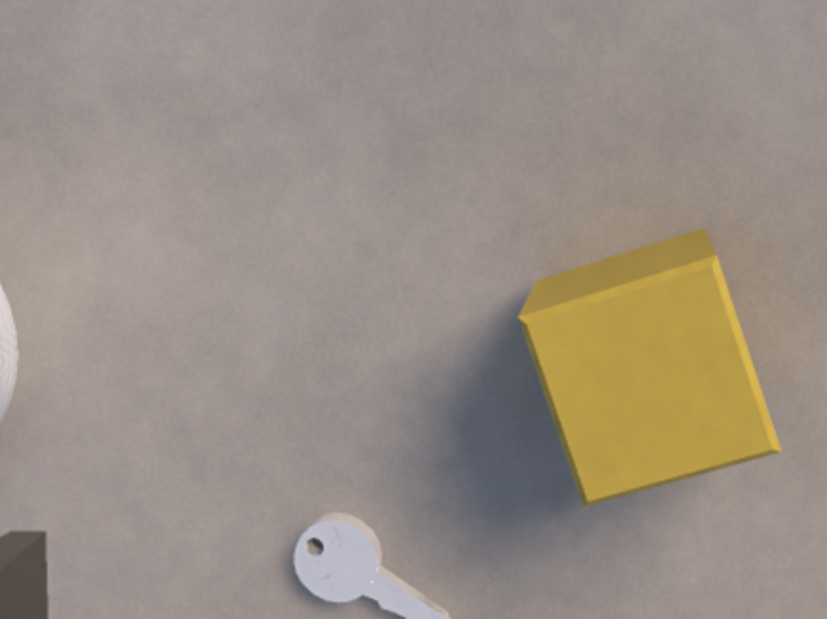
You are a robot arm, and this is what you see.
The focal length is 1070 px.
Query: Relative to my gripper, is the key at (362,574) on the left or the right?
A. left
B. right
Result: A. left
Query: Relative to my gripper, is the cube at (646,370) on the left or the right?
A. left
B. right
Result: B. right
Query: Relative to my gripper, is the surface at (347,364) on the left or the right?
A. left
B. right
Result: A. left
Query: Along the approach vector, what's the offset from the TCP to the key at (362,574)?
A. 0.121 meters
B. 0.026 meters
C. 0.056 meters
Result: A. 0.121 meters
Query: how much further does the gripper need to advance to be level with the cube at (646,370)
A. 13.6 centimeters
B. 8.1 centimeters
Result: B. 8.1 centimeters
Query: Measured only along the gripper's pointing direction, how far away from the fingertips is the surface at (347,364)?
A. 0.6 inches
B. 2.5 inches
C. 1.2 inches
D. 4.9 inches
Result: D. 4.9 inches
